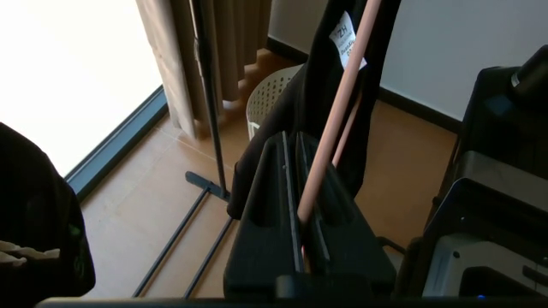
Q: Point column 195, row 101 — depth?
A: About 117.0 cm from the camera.
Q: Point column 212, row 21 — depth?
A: About 94.5 cm from the camera.
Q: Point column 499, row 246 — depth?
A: About 33.3 cm from the camera.
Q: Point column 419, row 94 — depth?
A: About 144.3 cm from the camera.
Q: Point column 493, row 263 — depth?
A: About 32.3 cm from the camera.
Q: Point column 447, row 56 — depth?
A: About 123.8 cm from the camera.
